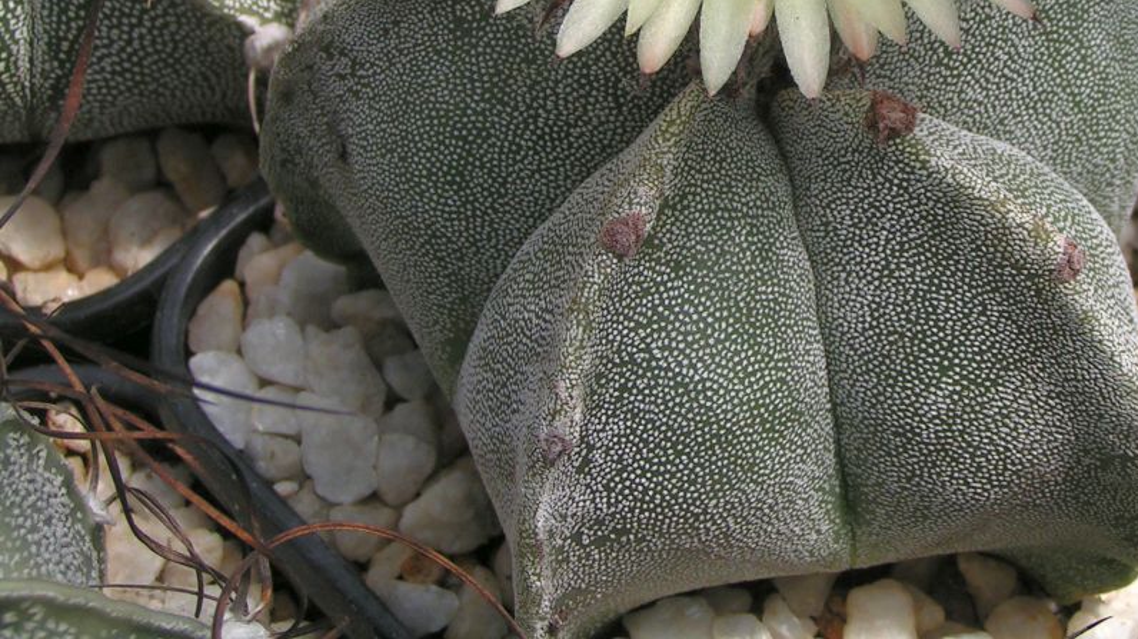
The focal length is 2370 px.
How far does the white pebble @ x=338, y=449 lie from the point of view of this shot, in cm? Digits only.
23.3
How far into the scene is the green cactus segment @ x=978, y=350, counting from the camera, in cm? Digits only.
19.7
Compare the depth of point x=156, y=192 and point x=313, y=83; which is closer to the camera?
point x=313, y=83
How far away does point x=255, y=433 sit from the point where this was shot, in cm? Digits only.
23.4
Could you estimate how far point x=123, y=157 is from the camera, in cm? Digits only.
26.0
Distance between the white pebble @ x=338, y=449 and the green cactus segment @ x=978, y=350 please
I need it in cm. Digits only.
7.1
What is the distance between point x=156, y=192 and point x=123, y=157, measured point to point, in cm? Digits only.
0.6
